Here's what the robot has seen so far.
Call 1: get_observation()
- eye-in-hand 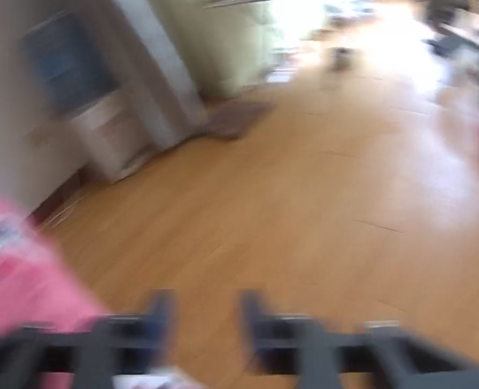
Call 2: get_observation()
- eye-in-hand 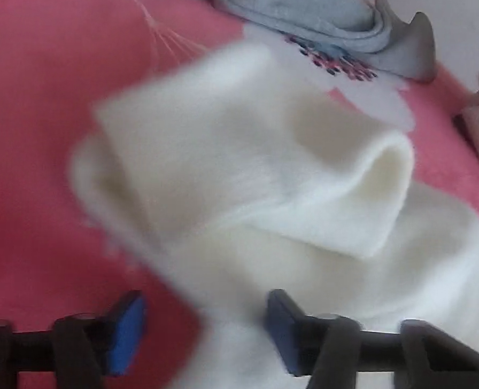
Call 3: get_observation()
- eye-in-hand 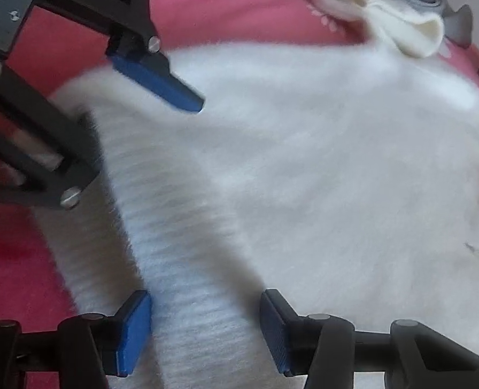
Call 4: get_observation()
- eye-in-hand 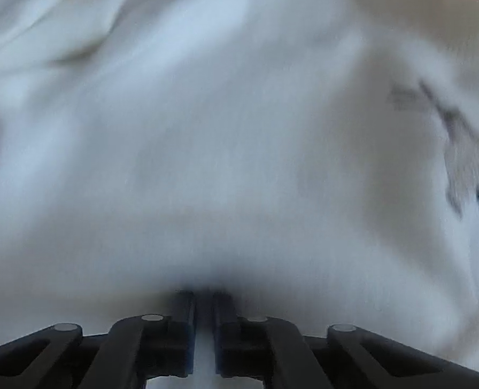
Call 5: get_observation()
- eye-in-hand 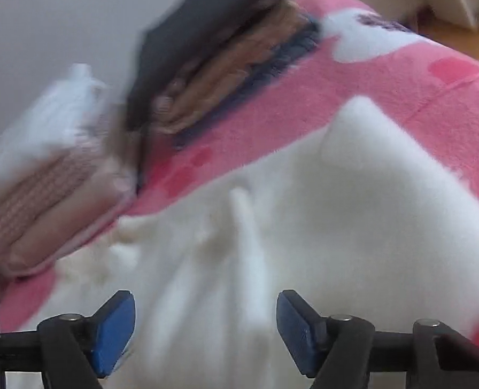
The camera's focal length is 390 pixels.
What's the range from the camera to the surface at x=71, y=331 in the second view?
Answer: The surface at x=71, y=331 in the second view sits about 0.08 m away.
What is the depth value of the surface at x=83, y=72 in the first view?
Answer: 1.44 m or so.
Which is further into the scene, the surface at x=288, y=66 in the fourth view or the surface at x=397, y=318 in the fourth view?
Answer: The surface at x=288, y=66 in the fourth view sits farther back.
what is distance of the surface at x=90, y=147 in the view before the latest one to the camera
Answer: Somewhere near 0.18 m.
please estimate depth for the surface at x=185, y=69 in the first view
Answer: About 1.58 m.
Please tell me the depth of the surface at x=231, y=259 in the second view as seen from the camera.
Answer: The depth is 0.16 m.
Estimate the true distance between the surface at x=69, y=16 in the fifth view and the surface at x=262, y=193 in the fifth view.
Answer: The distance is about 1.26 m.
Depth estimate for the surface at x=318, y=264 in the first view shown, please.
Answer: Around 1.01 m.
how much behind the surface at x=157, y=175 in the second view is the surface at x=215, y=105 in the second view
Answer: It's 0.03 m farther away.
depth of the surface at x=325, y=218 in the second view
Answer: 0.18 m or so.
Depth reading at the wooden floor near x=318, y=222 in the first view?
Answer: I'd say 1.12 m.
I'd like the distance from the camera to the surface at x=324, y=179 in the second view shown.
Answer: 0.17 m from the camera.
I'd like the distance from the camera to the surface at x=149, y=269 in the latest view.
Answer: Its depth is about 0.33 m.
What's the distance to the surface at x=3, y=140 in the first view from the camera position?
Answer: I'd estimate 1.47 m.
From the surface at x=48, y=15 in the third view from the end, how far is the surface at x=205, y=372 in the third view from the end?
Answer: About 0.24 m, straight-line.
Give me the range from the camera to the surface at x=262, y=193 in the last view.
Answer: Roughly 0.27 m.
